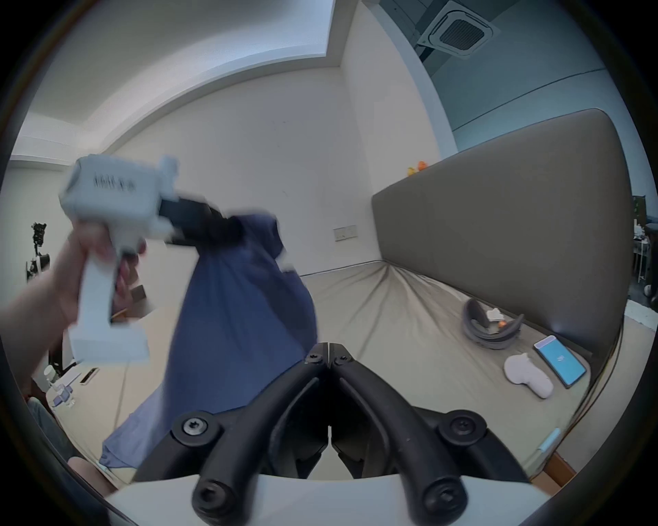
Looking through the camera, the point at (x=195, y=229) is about 16.4 centimeters away.
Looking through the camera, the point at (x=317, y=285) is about 113.0 centimeters away.
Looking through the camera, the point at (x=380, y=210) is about 126.6 centimeters away.
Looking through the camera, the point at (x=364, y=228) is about 146.4 centimeters away.
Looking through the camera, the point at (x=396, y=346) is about 45.6 centimeters away.
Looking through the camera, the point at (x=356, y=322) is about 63.4 centimeters away.
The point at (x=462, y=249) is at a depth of 56.8 centimeters.
